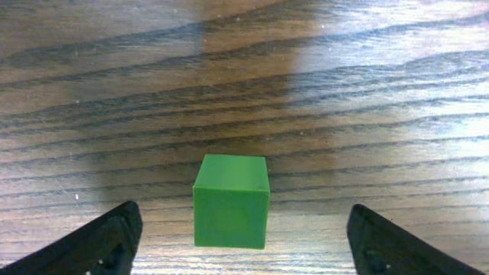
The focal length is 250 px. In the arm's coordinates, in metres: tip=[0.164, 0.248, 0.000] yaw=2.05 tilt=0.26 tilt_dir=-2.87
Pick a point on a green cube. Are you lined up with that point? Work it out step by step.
Green cube: pixel (231, 200)
Where the gripper would land: (245, 214)
Error right in the picture ≈ -0.004 m
Error up in the picture ≈ 0.012 m
Picture right, in the arm's axes = (cos(yaw), sin(yaw)) = (cos(2.05), sin(2.05)) = (-0.461, 0.887)
Picture up, in the arm's axes = (-sin(yaw), cos(yaw)) = (-0.887, -0.461)
Move = error right × picture right + error up × picture up = -0.004 × (-0.461, 0.887) + 0.012 × (-0.887, -0.461) = (-0.009, -0.009) m
Goal = tip + move = (0.164, 0.248) + (-0.009, -0.009) = (0.155, 0.239) m
Length of the move = √((-0.009)² + (-0.009)²) = 0.013 m
Lined up (within 0.02 m)? 0.013 < 0.02, so yes
